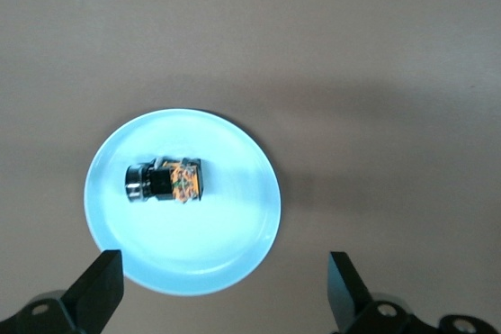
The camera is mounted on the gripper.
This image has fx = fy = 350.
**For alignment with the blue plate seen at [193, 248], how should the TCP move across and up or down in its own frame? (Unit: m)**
Left by 0.045 m, down by 0.065 m.

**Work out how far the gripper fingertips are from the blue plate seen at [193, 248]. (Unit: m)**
0.200 m.

